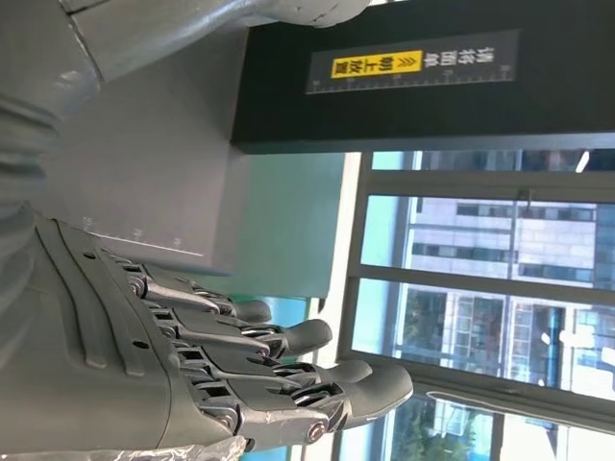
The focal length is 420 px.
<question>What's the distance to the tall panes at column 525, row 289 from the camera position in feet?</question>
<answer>approx. 6.7 feet</answer>
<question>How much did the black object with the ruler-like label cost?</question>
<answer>Can't tell from the photo.</answer>
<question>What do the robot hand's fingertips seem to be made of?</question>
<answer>They seem to be made of grey rubber or plastic.</answer>
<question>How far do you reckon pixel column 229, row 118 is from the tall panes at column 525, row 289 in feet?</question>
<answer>approx. 6.6 feet</answer>
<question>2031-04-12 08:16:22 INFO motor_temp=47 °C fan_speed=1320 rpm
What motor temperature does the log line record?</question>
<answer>47 °C</answer>
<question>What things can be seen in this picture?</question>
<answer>A grey robotic hand, a black object with a yellow and white label, a grey surface with pale markings, and large windows with buildings outside.</answer>
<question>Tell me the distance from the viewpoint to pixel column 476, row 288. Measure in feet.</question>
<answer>approx. 7.1 feet</answer>
